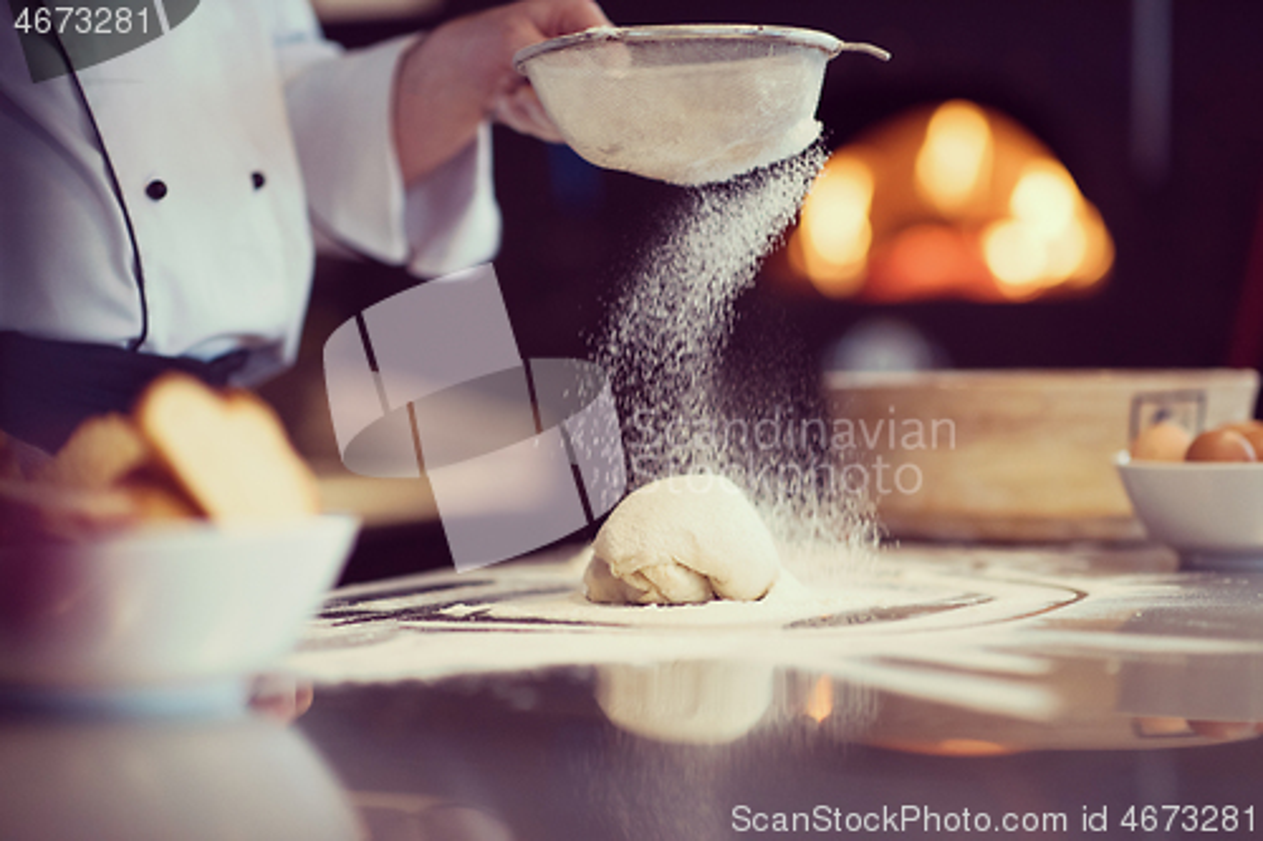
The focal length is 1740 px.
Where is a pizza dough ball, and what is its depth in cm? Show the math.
Position in the image: (683, 546)
Edges: (592, 559), (771, 536)
Apparent size = sqrt((771 - 592)^2 + (559 - 536)^2) = 180 px
True size ≈ 11.5 cm
Distance from the camera = focal length * true size / apparent size = 1740 * 11.5 / 180 = 111.2 cm
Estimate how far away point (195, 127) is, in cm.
129.7
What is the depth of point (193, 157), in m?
1.29
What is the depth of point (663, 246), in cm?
118.6
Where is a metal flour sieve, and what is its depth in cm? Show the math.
Position in the image: (685, 94)
Edges: (541, 97), (887, 59)
Apparent size = sqrt((887 - 541)^2 + (97 - 59)^2) = 348 px
True size ≈ 22.0 cm
Distance from the camera = focal length * true size / apparent size = 1740 * 22.0 / 348 = 110.0 cm
